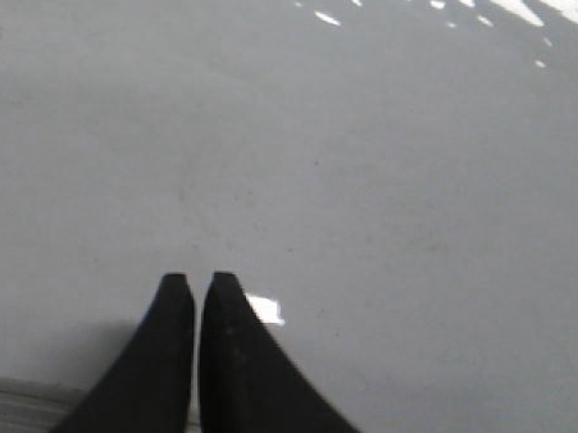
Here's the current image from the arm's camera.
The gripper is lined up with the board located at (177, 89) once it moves 0cm left and 3cm up.
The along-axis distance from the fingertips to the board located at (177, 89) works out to 6cm.
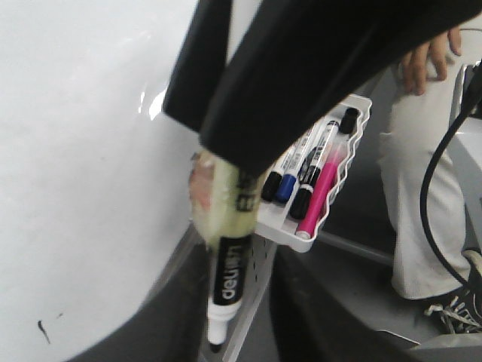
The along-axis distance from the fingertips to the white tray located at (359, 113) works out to 41cm.
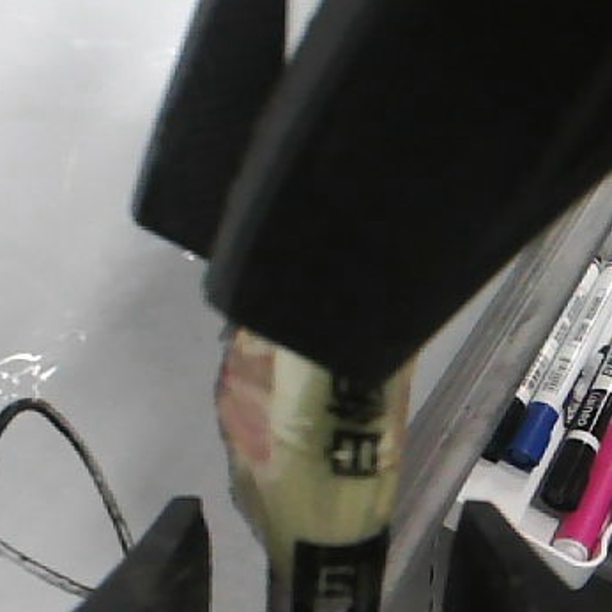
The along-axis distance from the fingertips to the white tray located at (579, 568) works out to 20cm.
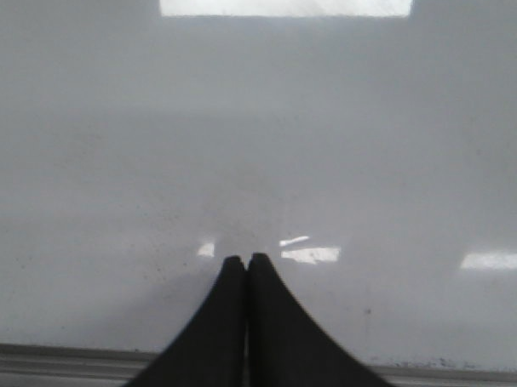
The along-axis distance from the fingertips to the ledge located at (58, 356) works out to 1cm.
